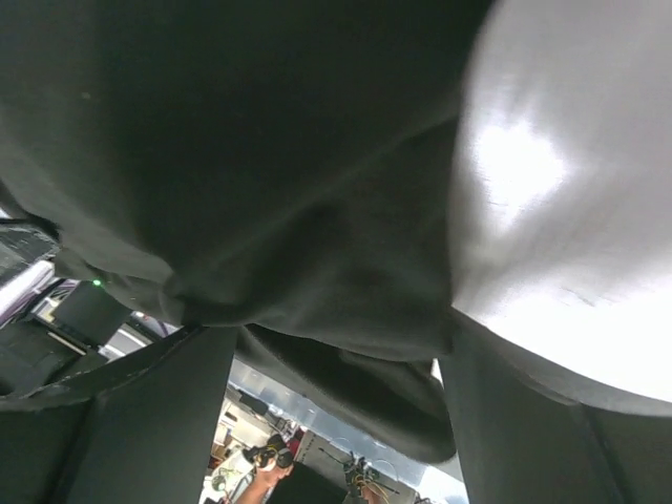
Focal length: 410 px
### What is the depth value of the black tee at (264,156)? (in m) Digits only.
0.097

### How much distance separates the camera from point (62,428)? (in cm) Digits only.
6.4

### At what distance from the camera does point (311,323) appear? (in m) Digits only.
0.134

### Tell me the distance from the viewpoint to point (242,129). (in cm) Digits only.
9.4

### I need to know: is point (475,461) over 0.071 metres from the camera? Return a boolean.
True

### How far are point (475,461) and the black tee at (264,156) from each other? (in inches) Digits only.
3.9

